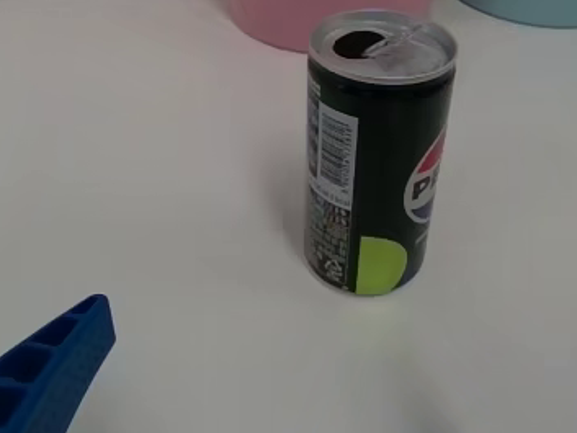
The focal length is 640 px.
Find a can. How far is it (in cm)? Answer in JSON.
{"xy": [380, 152], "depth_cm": 21.9}
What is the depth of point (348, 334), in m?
0.244
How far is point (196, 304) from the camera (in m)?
0.252
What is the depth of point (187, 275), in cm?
26.4
